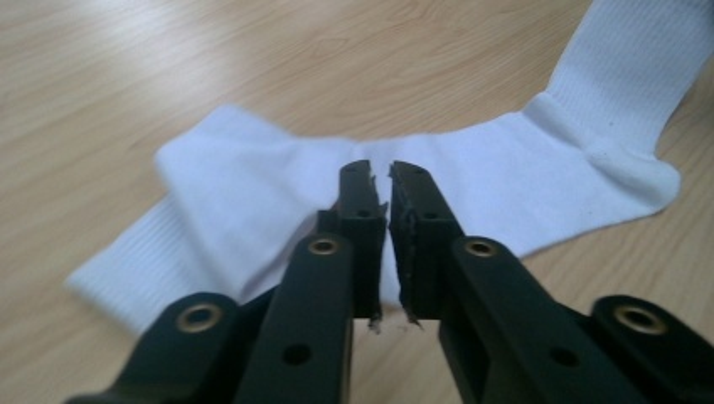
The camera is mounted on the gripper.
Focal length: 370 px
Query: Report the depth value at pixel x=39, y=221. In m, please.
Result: 0.175
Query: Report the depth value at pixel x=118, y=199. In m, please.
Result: 0.183
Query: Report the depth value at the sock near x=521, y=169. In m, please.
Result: 0.203
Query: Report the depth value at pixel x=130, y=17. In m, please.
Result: 0.258
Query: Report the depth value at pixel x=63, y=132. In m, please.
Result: 0.203
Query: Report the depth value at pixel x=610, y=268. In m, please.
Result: 0.174
